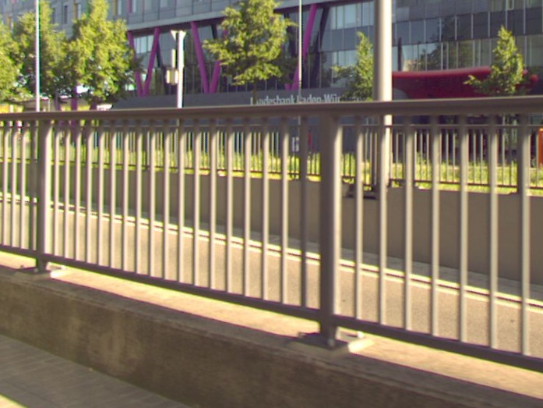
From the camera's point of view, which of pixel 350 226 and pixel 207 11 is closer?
pixel 350 226

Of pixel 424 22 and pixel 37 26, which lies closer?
pixel 424 22

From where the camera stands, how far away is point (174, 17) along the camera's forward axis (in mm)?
75130

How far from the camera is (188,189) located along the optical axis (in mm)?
16500

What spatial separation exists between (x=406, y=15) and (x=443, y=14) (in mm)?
3278

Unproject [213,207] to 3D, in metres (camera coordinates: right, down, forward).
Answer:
(-1.15, 0.04, 15.98)

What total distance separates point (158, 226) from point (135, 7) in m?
67.5

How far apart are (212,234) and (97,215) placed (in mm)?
3614

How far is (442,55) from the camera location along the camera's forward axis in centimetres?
6088

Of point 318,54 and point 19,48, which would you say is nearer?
point 318,54

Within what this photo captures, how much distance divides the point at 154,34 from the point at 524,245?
232 feet

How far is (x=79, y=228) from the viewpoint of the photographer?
635 inches

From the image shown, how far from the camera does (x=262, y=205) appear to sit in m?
14.9

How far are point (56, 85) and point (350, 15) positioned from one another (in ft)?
82.3

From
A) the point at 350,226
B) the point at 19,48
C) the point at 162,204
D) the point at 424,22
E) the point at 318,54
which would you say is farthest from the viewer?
the point at 19,48

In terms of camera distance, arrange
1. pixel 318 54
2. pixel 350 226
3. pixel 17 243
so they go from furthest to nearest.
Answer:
pixel 318 54, pixel 17 243, pixel 350 226

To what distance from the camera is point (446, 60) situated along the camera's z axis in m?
60.5

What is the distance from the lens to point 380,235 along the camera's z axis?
42.4 feet

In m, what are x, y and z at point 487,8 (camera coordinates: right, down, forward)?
(14.86, -12.99, 51.43)

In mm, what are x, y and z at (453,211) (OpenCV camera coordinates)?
(2794, 119, 11855)

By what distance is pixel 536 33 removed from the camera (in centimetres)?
4908

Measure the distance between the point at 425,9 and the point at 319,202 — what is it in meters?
44.7

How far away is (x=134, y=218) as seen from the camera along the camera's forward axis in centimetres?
1700
